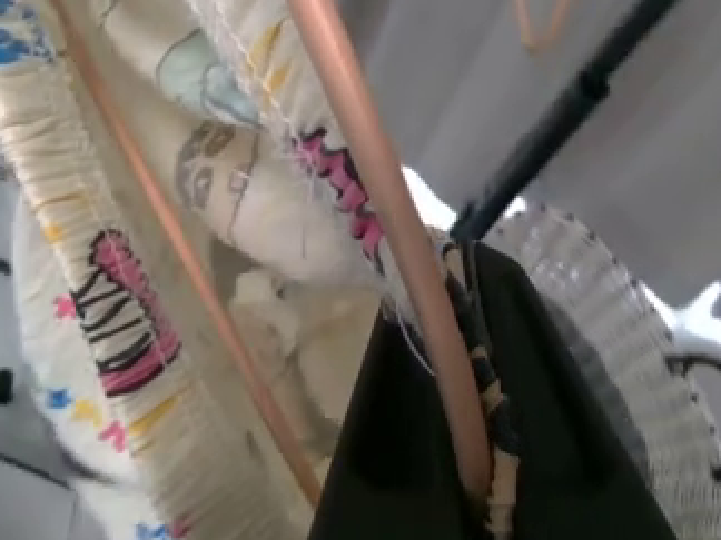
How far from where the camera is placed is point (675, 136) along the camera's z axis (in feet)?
3.241

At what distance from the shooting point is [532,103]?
1059mm

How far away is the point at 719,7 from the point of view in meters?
0.820

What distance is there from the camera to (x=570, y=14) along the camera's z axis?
0.932 metres

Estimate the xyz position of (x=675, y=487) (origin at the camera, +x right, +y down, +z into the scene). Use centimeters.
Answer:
(37.5, 26.0, 81.6)

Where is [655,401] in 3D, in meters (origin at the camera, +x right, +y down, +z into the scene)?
(0.357, 0.160, 0.836)

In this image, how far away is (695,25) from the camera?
85.0cm

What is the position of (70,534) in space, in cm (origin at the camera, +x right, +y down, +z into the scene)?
(-30.4, 27.9, 74.7)

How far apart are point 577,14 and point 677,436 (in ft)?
1.817

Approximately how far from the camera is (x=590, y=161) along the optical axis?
1091mm

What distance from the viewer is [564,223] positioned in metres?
0.850

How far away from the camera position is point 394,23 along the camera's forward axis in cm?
106.1

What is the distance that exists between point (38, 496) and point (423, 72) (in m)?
0.783

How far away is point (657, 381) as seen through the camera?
823 millimetres

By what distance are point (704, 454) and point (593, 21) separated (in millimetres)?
563

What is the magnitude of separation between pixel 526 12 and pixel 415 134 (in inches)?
12.21
